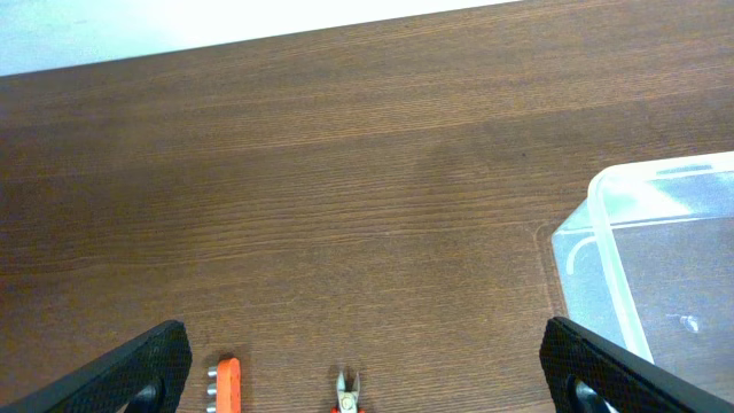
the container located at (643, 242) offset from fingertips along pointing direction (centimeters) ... 18.4
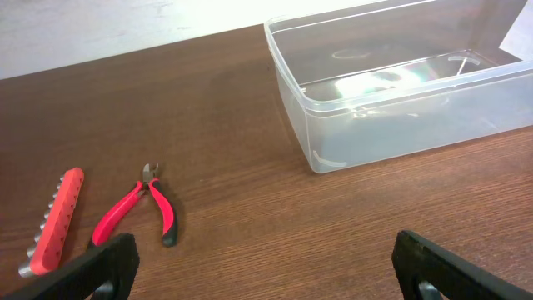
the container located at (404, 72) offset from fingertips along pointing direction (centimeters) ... 32.6
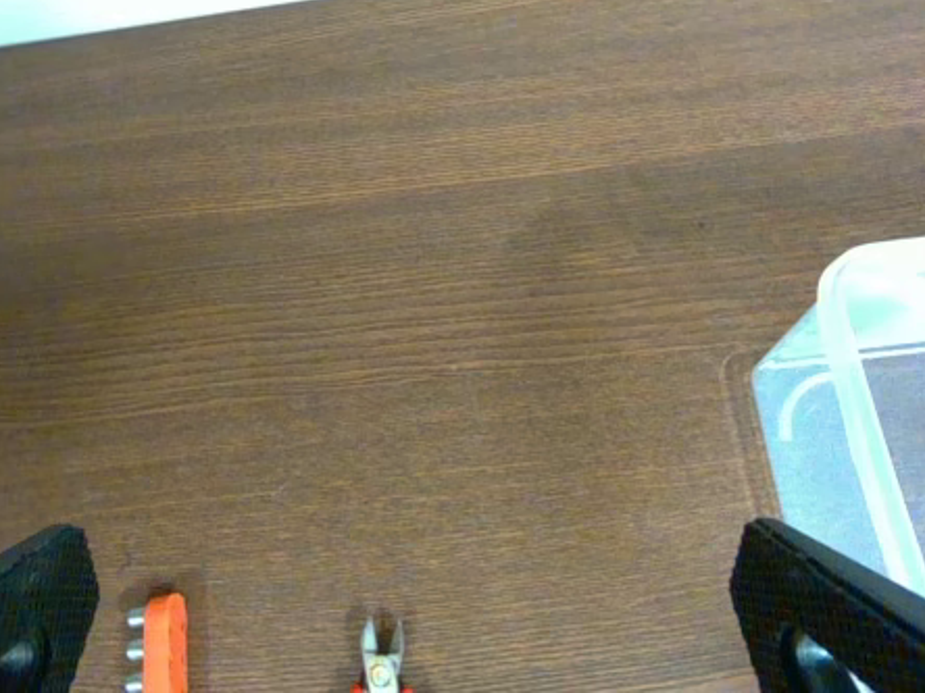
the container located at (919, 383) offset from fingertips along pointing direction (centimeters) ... 18.4
